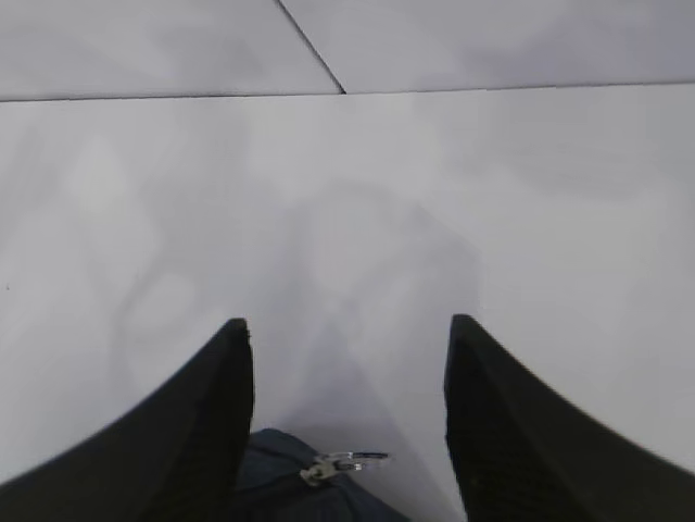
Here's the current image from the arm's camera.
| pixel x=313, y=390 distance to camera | 286 mm. |
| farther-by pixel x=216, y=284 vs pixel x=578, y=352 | 90 mm. |
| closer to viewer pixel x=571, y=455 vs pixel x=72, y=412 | Pixel x=571, y=455. |
